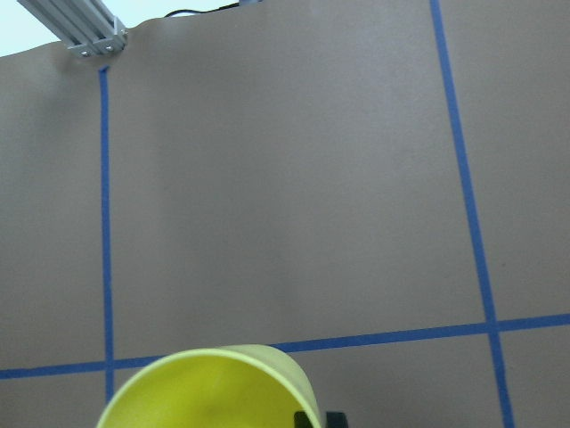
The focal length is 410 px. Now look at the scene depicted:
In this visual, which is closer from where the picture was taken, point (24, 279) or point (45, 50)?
point (24, 279)

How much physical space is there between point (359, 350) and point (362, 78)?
293 mm

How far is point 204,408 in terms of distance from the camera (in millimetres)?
171

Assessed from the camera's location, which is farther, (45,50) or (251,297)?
(45,50)

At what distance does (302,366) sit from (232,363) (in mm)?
260

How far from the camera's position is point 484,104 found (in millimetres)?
438

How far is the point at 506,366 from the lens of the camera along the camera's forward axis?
0.39 metres

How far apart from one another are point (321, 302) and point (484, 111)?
0.874 ft

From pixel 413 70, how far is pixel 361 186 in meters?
0.14

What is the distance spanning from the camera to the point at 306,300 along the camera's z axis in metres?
0.42

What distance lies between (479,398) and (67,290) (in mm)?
442

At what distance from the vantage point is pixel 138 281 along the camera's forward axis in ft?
1.48

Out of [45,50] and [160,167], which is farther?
[45,50]

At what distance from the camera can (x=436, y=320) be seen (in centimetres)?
40.4

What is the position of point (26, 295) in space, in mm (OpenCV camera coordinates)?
(-293, 94, 463)

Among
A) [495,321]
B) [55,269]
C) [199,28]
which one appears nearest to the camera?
[495,321]

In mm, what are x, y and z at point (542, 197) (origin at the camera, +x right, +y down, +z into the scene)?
(259, -15, 413)

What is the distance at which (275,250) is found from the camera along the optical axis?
0.44m

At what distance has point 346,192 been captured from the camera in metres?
0.44

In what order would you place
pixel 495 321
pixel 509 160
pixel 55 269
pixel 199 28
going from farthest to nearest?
pixel 199 28, pixel 55 269, pixel 509 160, pixel 495 321

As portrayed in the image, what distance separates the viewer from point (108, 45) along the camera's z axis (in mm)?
508

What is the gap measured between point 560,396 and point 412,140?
281 millimetres

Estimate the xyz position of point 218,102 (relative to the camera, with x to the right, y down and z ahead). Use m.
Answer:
(-0.078, -0.128, 0.479)
